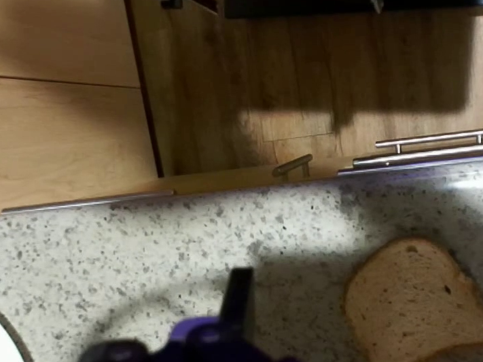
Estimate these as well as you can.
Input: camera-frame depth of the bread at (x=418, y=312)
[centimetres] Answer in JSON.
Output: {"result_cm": 35.0}
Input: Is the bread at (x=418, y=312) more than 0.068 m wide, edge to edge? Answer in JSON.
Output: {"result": true}
